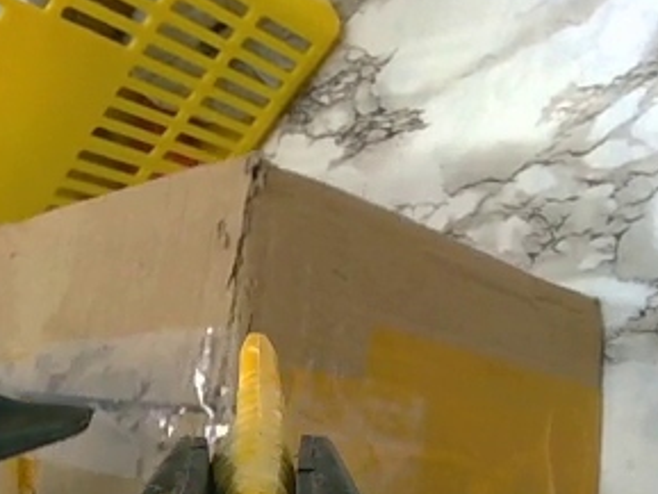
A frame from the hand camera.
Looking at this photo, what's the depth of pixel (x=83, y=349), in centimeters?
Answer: 30.6 cm.
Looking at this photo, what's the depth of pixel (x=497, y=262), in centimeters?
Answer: 32.6 cm.
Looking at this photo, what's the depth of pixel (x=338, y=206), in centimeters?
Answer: 27.7 cm.
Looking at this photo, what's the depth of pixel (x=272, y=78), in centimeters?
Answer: 54.1 cm.
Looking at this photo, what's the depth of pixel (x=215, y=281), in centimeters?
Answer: 25.6 cm.
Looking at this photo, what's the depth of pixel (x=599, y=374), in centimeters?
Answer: 35.5 cm.
